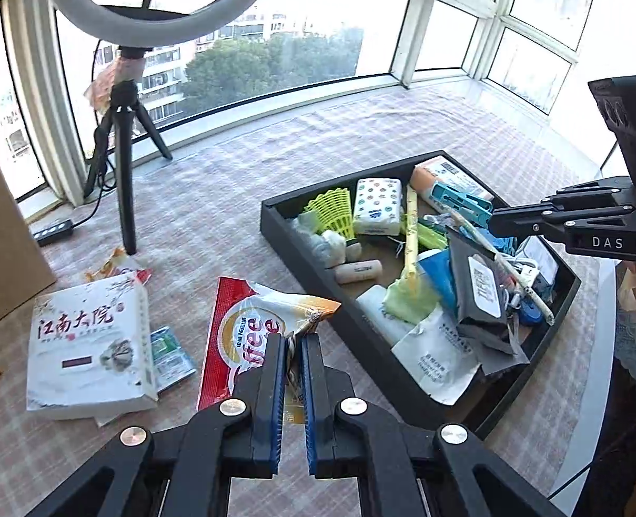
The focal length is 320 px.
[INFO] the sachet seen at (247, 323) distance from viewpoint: 12.5 cm.
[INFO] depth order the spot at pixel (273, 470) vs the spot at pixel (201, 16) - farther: The spot at pixel (201, 16).
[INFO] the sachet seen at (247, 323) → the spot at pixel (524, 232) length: 19.4 cm.
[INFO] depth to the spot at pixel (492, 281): 31.1 cm.
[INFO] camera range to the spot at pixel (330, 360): 29.3 cm.
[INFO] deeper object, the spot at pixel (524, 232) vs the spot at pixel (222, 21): The spot at pixel (222, 21).
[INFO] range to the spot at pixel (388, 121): 64.2 cm.
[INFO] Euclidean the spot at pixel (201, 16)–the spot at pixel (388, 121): 48.4 cm.
